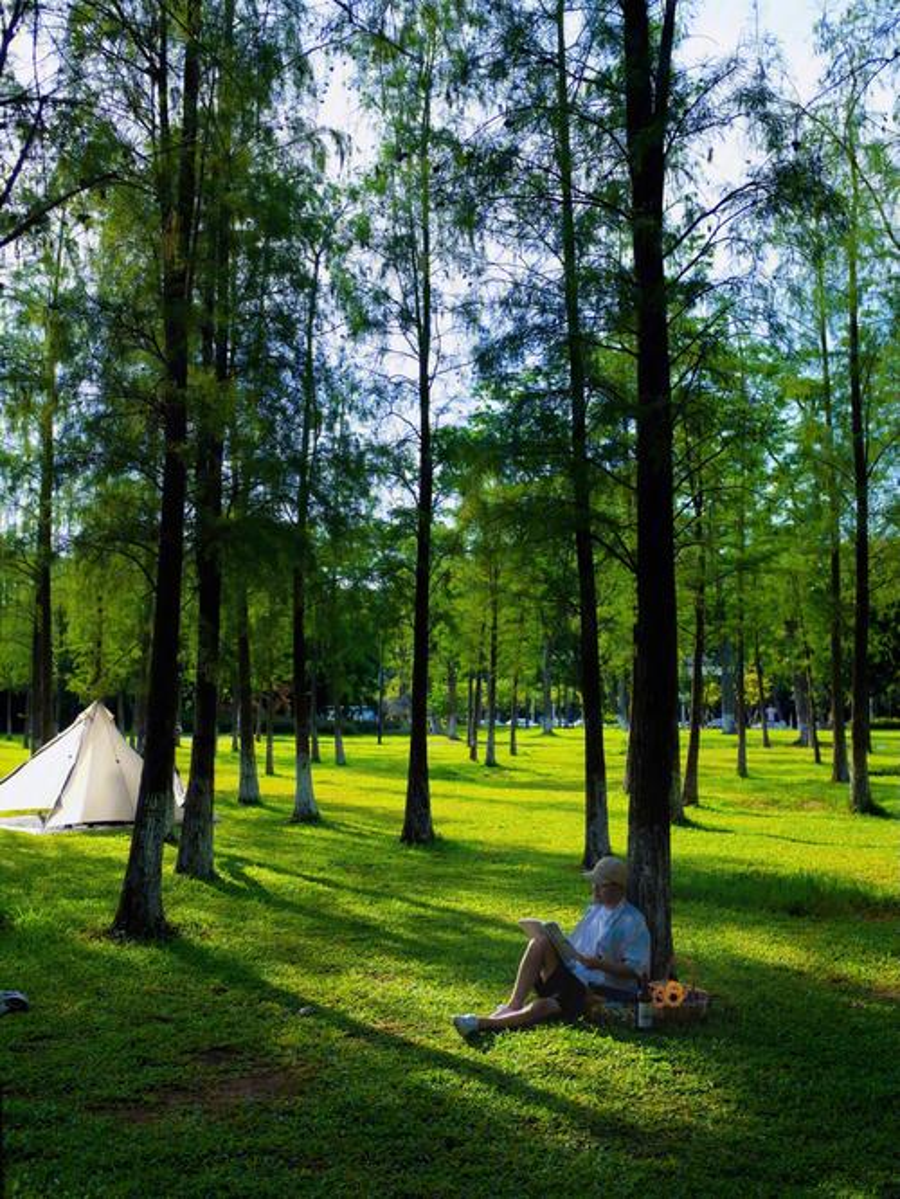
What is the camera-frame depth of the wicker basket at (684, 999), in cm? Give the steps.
Edge pixels: (650, 1002), (710, 1002)
Actual size parallel to the image plane ≈ 39.6 cm
Apparent size = 710 - 650 = 60 px
Focal length ≈ 1020 px
Distance = focal length × actual size / apparent size = 1020 × 39.6 / 60 = 673.2 cm
